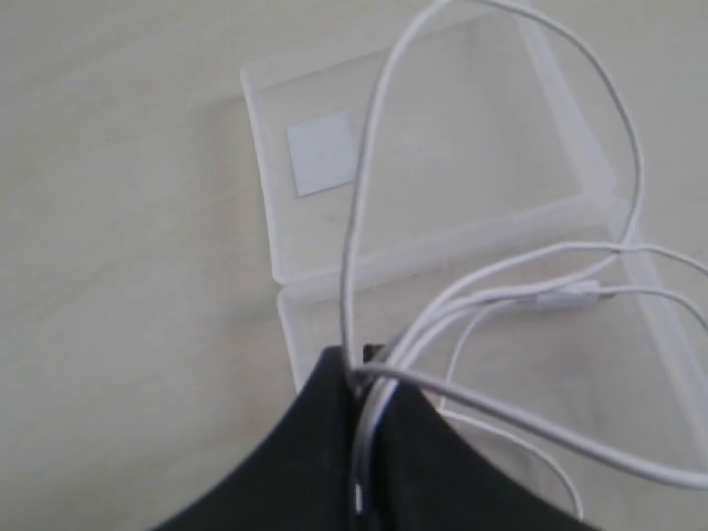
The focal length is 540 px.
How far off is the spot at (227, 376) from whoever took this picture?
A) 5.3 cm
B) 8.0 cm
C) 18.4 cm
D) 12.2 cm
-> C
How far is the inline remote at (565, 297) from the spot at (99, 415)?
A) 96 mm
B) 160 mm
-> B
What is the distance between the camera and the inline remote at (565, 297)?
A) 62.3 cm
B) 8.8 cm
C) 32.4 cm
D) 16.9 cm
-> D
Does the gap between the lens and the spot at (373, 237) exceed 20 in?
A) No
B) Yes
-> A
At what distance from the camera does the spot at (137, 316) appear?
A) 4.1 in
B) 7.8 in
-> B
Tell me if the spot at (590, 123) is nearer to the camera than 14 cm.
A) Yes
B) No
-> B
